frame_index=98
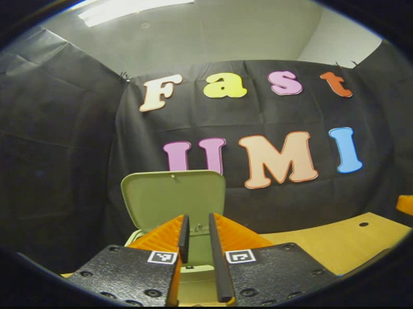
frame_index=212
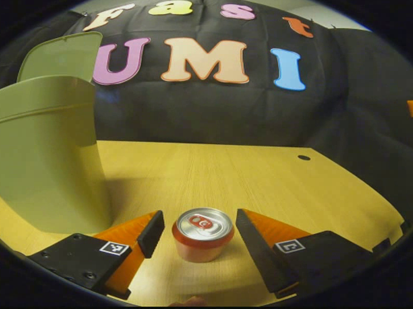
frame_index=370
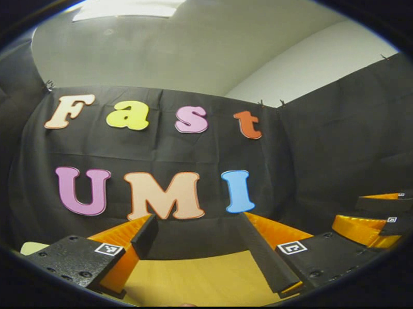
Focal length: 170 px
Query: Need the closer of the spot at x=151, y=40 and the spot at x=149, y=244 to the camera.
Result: It looks like the spot at x=149, y=244 is nearer.
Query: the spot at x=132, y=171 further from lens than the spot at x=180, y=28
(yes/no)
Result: No
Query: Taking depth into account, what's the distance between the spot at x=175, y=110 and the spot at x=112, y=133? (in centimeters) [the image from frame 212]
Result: It comes to 33.6 centimetres.
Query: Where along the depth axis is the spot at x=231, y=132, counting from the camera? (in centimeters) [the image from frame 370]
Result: 92.9 centimetres.
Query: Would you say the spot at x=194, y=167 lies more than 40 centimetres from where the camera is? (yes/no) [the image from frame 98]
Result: Yes
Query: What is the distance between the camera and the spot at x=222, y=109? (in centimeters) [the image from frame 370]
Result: I'd estimate 100.8 centimetres.
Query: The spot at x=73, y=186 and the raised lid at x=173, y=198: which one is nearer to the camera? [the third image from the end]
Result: It's the raised lid at x=173, y=198.
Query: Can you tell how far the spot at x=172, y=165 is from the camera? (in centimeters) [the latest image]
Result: About 75.2 centimetres.
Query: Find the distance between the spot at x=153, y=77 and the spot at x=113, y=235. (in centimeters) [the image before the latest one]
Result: They're about 66.9 centimetres apart.
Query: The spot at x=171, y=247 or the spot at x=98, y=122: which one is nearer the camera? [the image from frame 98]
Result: The spot at x=171, y=247 is closer.
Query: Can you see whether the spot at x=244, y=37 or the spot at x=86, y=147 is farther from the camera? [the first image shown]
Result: The spot at x=244, y=37 sits farther back.
